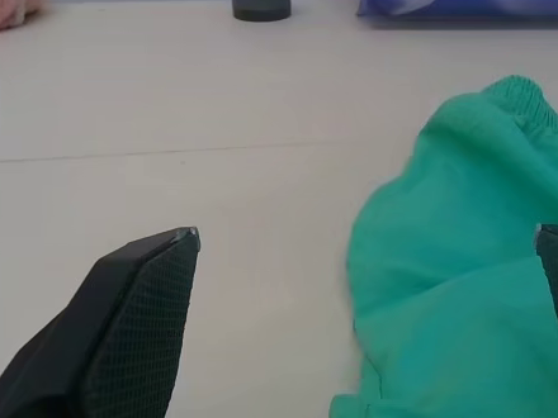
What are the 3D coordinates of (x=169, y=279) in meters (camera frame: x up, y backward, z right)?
(-0.012, -0.089, -0.019)

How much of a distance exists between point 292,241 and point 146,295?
14.7cm

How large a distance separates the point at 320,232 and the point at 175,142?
0.398 feet

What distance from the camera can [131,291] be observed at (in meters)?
0.07

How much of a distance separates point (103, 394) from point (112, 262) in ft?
0.07

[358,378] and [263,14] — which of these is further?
[263,14]

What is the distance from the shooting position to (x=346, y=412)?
0.12 metres

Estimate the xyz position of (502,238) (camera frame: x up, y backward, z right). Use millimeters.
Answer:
(-12, -196, 91)

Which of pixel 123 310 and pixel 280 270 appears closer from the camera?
pixel 123 310

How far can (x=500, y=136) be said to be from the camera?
20.8cm

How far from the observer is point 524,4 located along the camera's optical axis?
44.3cm

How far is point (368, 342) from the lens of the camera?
0.532ft

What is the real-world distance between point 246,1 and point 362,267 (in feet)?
1.29

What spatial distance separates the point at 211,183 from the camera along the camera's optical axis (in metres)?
0.27

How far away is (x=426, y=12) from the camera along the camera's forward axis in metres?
0.46

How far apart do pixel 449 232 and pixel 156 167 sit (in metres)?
0.16

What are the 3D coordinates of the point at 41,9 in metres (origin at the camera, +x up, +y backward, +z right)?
(0.218, -0.560, -0.257)

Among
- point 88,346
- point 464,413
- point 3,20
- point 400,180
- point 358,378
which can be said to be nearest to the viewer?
point 88,346

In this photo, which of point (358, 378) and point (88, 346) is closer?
point (88, 346)

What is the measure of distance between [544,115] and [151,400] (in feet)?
0.78

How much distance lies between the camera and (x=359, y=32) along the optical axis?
0.47m

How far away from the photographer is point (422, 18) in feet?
1.61

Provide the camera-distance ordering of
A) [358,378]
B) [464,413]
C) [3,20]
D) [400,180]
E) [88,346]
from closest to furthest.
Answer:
[88,346] → [464,413] → [358,378] → [400,180] → [3,20]
